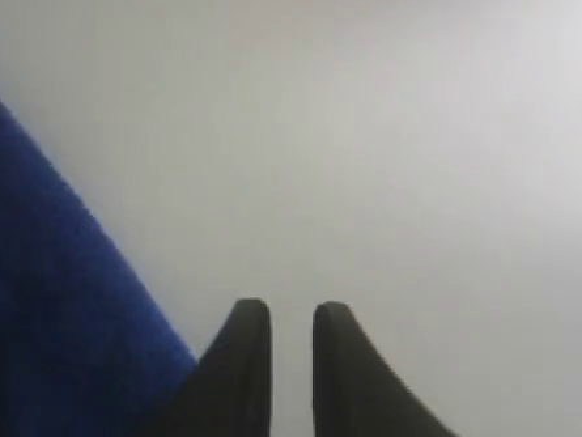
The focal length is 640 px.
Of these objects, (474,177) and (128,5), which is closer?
(128,5)

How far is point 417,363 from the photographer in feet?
0.687

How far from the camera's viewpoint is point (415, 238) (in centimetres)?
21.2

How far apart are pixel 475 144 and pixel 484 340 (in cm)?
6.8

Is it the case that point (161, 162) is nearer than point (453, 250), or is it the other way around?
point (161, 162)

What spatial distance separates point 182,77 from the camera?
0.570 ft

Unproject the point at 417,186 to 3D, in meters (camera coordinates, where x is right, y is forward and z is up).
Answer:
(0.042, 0.214, 0.011)

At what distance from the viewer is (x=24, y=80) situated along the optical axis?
0.154m

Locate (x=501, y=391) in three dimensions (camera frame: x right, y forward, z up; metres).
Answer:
(0.072, 0.227, -0.059)

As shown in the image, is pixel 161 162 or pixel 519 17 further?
pixel 519 17

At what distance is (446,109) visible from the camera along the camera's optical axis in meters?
0.222

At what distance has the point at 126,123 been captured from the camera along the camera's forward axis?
16.5cm

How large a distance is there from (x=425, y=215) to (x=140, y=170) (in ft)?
0.319

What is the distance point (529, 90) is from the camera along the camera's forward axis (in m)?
0.244

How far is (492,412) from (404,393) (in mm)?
153

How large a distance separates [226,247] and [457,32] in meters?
0.117

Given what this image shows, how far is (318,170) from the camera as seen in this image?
0.194m

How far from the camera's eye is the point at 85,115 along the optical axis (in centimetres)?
16.0

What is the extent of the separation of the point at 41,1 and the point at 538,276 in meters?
0.189

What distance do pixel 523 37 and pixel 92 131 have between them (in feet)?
0.552

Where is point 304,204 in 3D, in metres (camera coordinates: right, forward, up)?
(0.004, 0.191, 0.004)
